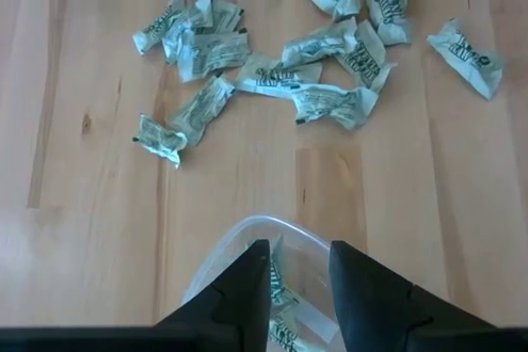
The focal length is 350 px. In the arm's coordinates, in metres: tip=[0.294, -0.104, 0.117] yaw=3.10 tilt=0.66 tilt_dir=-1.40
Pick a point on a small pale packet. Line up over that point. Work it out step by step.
Small pale packet: at (332, 41)
Spot straight below the gripper: (315, 277)
Offset right in the image ≈ 0.019 m
Offset up in the image ≈ 0.155 m
Image right, in the arm's axes = (cos(yaw), sin(yaw)) = (cos(3.10), sin(3.10)) = (-0.999, 0.042)
Image up, in the arm's axes = (-sin(yaw), cos(yaw)) = (-0.042, -0.999)
Move = offset right × image right + offset up × image up = 0.019 × (-0.999, 0.042) + 0.155 × (-0.042, -0.999) = (-0.025, -0.154) m
New position = tip + move = (0.294, -0.104) + (-0.025, -0.154) = (0.269, -0.258) m
Length of the move = √((-0.025)² + (-0.154)²) = 0.156 m
Lined up before moving (within 0.02 m)? 0.156 ≥ 0.02, so no
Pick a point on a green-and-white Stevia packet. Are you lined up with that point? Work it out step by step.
Green-and-white Stevia packet: at (365, 63)
Spot straight below the gripper: (315, 277)
Offset right in the image ≈ 0.039 m
Offset up in the image ≈ 0.140 m
Image right, in the arm's axes = (cos(yaw), sin(yaw)) = (cos(3.10), sin(3.10)) = (-0.999, 0.042)
Image up, in the arm's axes = (-sin(yaw), cos(yaw)) = (-0.042, -0.999)
Move = offset right × image right + offset up × image up = 0.039 × (-0.999, 0.042) + 0.140 × (-0.042, -0.999) = (-0.045, -0.138) m
New position = tip + move = (0.294, -0.104) + (-0.045, -0.138) = (0.249, -0.242) m
Length of the move = √((-0.045)² + (-0.138)²) = 0.145 m
Lined up (within 0.02 m)? 0.145 ≥ 0.02, so no
